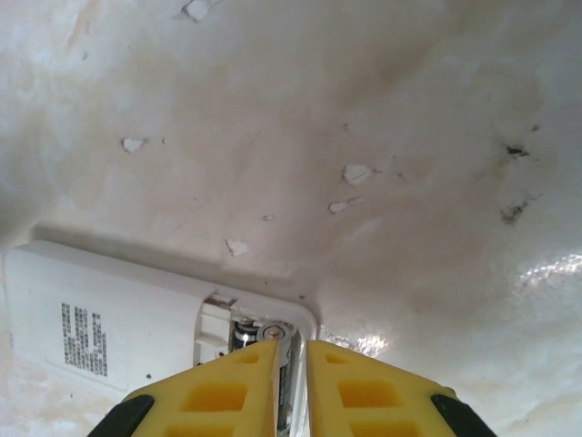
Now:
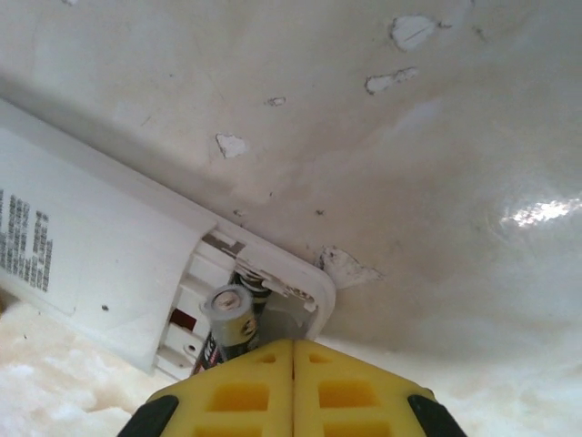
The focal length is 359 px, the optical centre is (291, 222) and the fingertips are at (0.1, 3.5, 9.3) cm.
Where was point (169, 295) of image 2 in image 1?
[189, 351]
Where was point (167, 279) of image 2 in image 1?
[185, 339]
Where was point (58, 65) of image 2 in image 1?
[117, 191]
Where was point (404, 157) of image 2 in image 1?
[359, 257]
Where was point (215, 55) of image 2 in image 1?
[225, 186]
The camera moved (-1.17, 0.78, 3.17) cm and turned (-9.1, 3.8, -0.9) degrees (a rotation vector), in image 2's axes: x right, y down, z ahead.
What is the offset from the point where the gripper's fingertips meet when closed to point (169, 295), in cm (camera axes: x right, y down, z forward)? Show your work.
In image 1: (189, 351)
Lens distortion: small
Corrected for the turn = (189, 351) rotated by (9.1, -3.8, 0.9) degrees = (166, 290)
Parallax in y = 290 - 295 = -5 px, too small to triangulate
Depth ≈ 8.9 cm
Right of the camera = (x - centre x) * depth / focal length = (169 - 291) * 8.9 / 359 = -3.0 cm
Down from the camera = (y - centre y) * depth / focal length = (295 - 222) * 8.9 / 359 = 1.8 cm
From the fingertips = (right, down, depth) - fingertips = (-3.0, 1.8, 8.9) - (0.1, 3.5, 9.3) = (-3.1, -1.7, -0.4) cm
Is that point where the fingertips would close? maybe
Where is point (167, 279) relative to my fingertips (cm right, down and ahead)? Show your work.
In image 1: (185, 339)
Lens distortion: small
Corrected for the turn = (185, 339) rotated by (9.1, -3.8, 0.9) degrees = (162, 279)
Parallax in x = 162 - 167 = -5 px, too small to triangulate
Depth ≈ 8.8 cm
Right of the camera = (x - centre x) * depth / focal length = (167 - 291) * 8.8 / 359 = -3.0 cm
Down from the camera = (y - centre y) * depth / focal length = (279 - 222) * 8.8 / 359 = 1.4 cm
From the fingertips = (right, down, depth) - fingertips = (-3.0, 1.4, 8.8) - (0.1, 3.5, 9.3) = (-3.1, -2.1, -0.5) cm
Is that point where the fingertips would close? no
